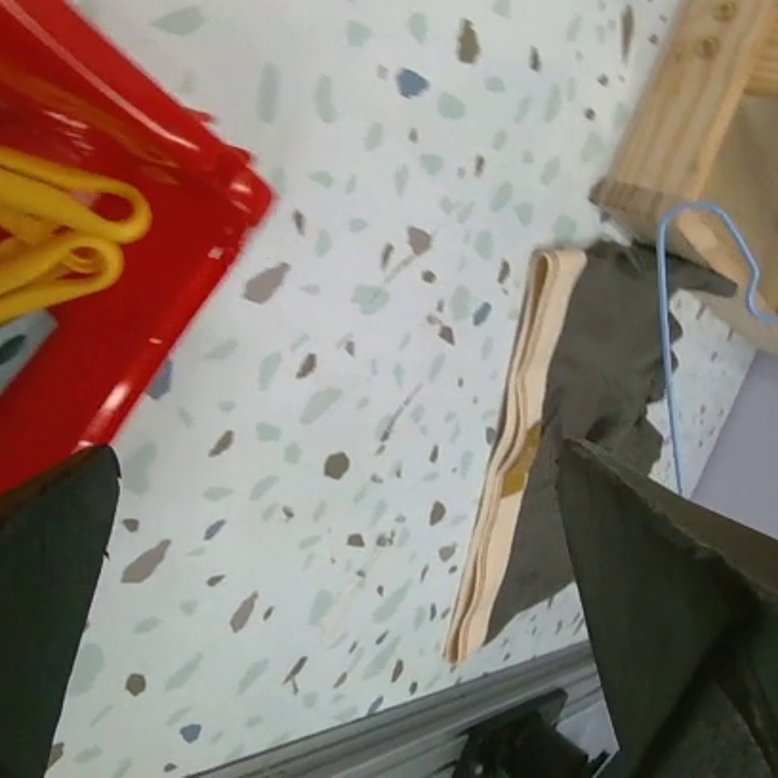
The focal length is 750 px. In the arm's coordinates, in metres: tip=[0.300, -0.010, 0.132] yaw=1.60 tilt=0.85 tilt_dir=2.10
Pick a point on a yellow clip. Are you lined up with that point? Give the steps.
Yellow clip: pixel (14, 281)
Where the gripper would land if it went straight down: (120, 313)
Gap right in the picture ≈ -0.022 m
Gap up in the picture ≈ 0.013 m
Picture right, in the arm's axes = (cos(yaw), sin(yaw)) = (cos(1.60), sin(1.60)) = (-0.029, 1.000)
Picture up, in the arm's axes = (-sin(yaw), cos(yaw)) = (-1.000, -0.029)
Move = gap right × picture right + gap up × picture up = -0.022 × (-0.029, 1.000) + 0.013 × (-1.000, -0.029) = (-0.012, -0.022) m
New position = tip + move = (0.300, -0.010) + (-0.012, -0.022) = (0.288, -0.032) m
Length of the move = √((-0.012)² + (-0.022)²) = 0.025 m
Lined up (within 0.02 m)? 0.025 ≥ 0.02, so no
